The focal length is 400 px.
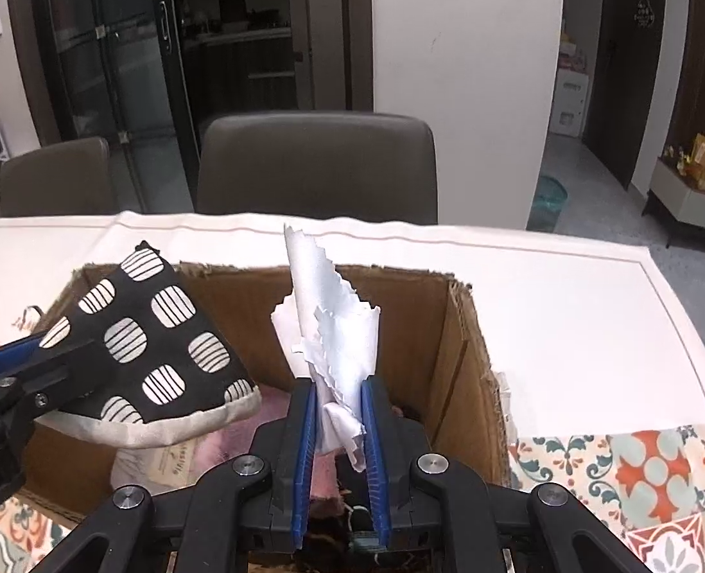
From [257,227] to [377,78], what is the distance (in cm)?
86.8

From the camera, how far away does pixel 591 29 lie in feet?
7.655

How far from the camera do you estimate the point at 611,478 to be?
240 millimetres

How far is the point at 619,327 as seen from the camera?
36.2 centimetres

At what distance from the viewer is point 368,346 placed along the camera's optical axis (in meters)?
0.130

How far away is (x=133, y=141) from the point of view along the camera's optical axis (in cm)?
148.4

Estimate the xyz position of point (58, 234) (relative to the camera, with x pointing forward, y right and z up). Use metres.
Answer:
(0.532, -0.496, 0.088)

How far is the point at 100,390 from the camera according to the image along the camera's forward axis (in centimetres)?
12.8

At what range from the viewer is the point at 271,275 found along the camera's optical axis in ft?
0.674

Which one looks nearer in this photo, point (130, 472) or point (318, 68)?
point (130, 472)

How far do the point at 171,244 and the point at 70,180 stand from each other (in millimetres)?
332

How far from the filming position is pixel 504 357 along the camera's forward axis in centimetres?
34.3

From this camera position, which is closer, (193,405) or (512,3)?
(193,405)

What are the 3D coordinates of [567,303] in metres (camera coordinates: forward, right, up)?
(0.394, 0.239, -0.019)

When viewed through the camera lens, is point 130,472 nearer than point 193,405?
No

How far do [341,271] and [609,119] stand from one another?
126.55 inches

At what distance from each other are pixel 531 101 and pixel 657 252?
128.7 centimetres

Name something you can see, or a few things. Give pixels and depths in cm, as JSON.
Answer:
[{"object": "box", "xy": [467, 356], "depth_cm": 17.9}, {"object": "white zigzag-edged cloth", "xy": [332, 318], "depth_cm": 13.0}]
